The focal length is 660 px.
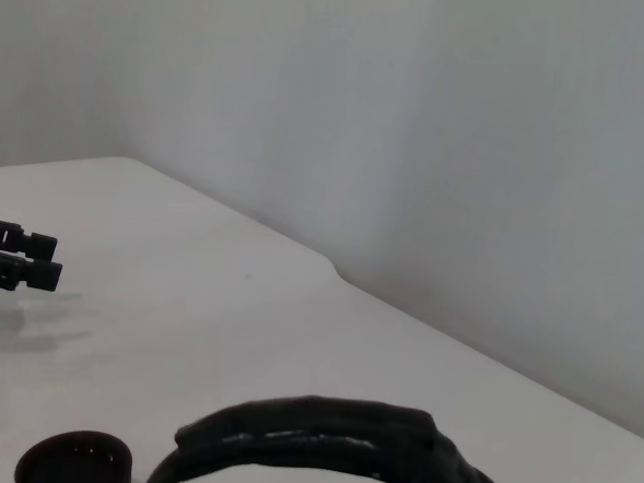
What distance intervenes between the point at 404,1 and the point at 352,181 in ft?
0.552

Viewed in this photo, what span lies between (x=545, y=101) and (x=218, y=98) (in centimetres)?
39.7

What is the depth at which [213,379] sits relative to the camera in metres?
0.451

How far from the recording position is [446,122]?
1.795 feet

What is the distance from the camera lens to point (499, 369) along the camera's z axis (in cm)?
51.1

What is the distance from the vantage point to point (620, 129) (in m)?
0.451

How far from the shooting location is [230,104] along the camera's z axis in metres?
0.744

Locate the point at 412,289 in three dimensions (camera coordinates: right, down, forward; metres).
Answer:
(0.083, 0.044, 0.603)

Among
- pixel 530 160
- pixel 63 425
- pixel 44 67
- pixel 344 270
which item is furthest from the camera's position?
pixel 44 67

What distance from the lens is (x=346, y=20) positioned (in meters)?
0.602

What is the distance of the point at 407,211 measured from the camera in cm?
59.3

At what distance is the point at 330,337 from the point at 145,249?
0.727 feet

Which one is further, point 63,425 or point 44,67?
point 44,67

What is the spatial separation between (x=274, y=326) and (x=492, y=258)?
0.607 feet

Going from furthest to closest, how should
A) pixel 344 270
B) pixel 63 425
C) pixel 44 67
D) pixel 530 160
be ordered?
pixel 44 67 > pixel 344 270 > pixel 530 160 > pixel 63 425

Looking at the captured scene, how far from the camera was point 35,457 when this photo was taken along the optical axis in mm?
326

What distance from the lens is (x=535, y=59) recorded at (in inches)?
19.05

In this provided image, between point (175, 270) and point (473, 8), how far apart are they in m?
0.337

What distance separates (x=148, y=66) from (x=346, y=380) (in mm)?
546

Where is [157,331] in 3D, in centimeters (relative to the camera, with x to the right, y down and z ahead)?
(-12.3, 6.8, 50.1)

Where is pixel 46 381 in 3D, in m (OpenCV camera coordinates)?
(-0.175, 0.089, 0.428)

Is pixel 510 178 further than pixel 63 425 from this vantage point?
Yes

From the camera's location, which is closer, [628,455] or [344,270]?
[628,455]
